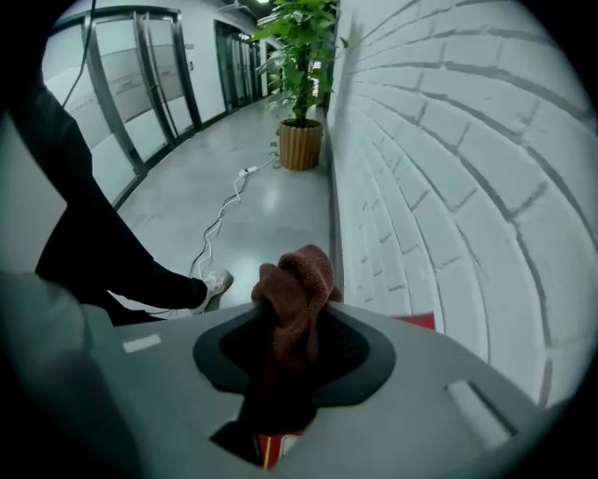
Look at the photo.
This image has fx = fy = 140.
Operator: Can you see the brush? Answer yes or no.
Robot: no
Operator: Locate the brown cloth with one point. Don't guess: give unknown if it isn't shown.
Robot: x=295, y=286
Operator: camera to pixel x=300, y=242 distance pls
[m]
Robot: 0.785
